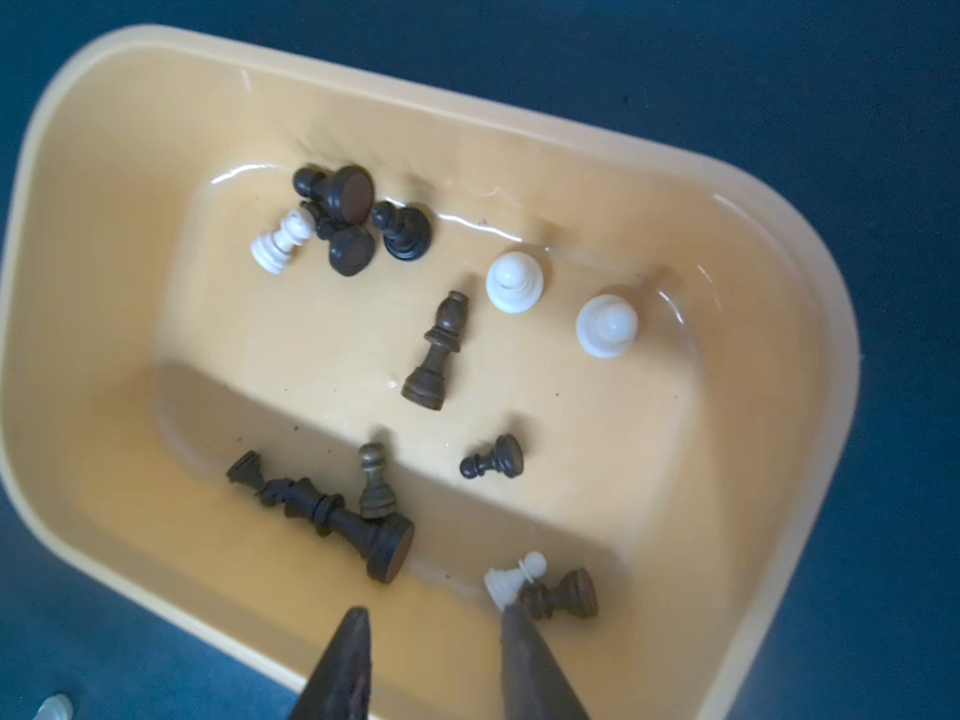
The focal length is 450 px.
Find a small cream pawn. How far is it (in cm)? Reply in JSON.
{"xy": [504, 582], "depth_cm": 17.8}
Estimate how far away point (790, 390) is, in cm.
11.8
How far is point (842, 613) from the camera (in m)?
0.163
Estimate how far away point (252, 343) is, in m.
0.208
